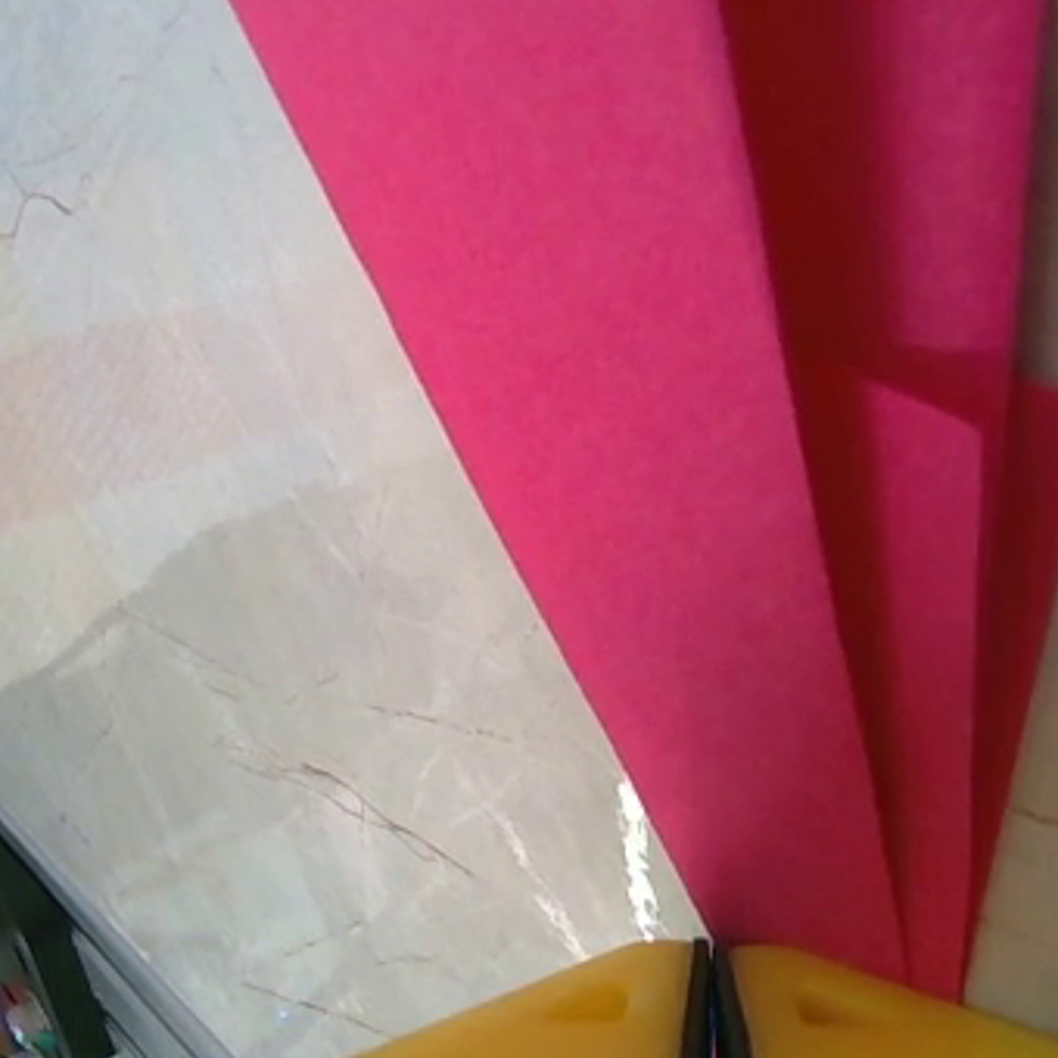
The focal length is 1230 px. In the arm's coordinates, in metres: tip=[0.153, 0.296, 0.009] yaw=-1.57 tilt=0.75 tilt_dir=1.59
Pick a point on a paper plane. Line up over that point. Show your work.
Paper plane: pixel (651, 287)
Going straight down, the gripper lands at: (739, 981)
Offset right in the image ~ -0.004 m
Offset up in the image ~ 0.054 m
Image right, in the arm's axes = (cos(yaw), sin(yaw)) = (cos(-1.57), sin(-1.57)) = (0.001, -1.000)
Image up, in the arm's axes = (-sin(yaw), cos(yaw)) = (1.000, 0.001)
Move = offset right * image right + offset up * image up = -0.004 * (0.001, -1.000) + 0.054 * (1.000, 0.001) = (0.054, 0.004) m
Goal = tip + move = (0.153, 0.296) + (0.054, 0.004) = (0.207, 0.300) m
Distance to move = sqrt(0.054**2 + 0.004**2) = 0.054 m
Lined up before the move (within 0.02 m)? 0.054 >= 0.02, so no
